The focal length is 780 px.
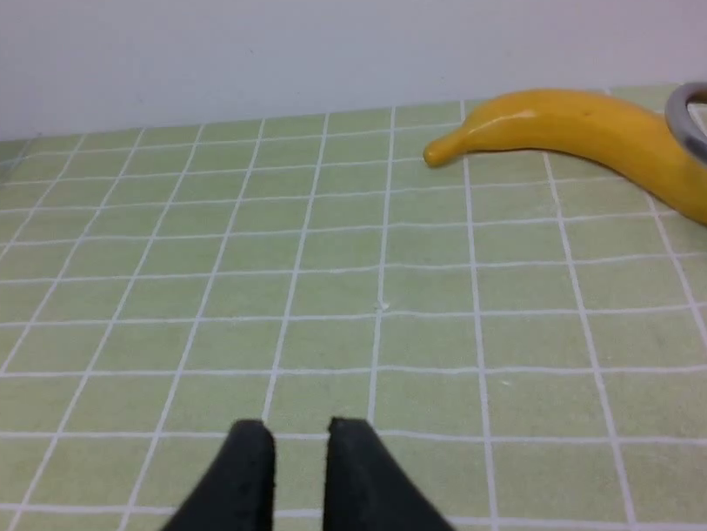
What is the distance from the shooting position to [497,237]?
39.9cm

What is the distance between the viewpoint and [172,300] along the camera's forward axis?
1.247 feet

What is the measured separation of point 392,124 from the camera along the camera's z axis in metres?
0.501

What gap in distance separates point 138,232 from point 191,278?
0.058m

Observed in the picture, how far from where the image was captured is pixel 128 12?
0.497 meters

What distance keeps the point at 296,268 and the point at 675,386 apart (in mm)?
176

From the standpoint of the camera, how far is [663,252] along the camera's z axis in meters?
0.380

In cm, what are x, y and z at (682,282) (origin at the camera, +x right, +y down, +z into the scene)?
(14.4, 0.8, 36.2)

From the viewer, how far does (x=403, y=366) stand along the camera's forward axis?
333mm

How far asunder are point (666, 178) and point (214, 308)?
229 mm

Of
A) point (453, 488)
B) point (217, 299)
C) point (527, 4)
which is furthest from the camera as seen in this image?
point (527, 4)

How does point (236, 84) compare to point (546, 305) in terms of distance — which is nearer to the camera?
point (546, 305)

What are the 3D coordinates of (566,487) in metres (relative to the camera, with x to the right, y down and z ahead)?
(0.074, 0.078, 0.281)

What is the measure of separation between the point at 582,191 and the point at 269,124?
20.2cm

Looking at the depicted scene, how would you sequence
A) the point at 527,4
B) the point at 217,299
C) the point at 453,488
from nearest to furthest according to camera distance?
the point at 453,488, the point at 217,299, the point at 527,4

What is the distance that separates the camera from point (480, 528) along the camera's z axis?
0.269 metres

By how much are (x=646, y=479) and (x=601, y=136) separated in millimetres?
208

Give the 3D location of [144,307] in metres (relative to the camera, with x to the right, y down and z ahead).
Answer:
(-0.102, 0.021, 0.377)

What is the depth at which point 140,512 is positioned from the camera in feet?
0.931

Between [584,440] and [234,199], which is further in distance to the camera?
[234,199]

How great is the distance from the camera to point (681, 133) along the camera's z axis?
33.1 centimetres

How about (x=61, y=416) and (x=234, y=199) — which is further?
(x=234, y=199)

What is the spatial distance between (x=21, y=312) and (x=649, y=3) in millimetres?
413
